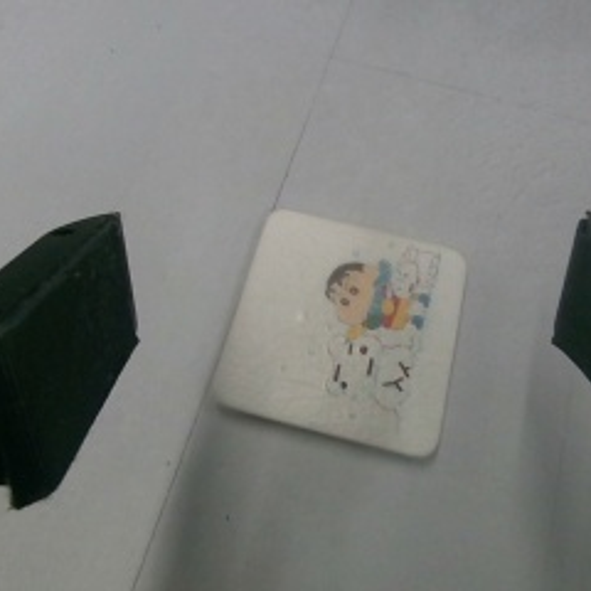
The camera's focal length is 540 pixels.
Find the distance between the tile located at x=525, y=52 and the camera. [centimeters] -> around 18.1 cm
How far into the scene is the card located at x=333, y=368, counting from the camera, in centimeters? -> around 14.0 cm
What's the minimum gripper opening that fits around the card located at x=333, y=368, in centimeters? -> around 5.9 cm
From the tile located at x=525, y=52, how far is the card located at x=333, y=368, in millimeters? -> around 128 mm
